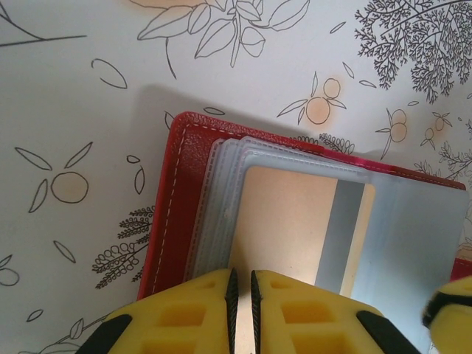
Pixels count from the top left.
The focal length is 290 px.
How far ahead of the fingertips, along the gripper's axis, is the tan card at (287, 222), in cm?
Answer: 1.2 centimeters ahead.
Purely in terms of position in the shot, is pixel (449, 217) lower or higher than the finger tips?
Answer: In the shot, pixel (449, 217) appears higher than the finger tips.
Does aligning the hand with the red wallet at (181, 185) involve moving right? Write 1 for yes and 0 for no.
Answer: 0
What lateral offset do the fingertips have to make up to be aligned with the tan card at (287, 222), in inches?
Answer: For the tan card at (287, 222): 0.6 inches to the right.
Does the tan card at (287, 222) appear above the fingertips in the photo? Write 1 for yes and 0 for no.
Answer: 1.
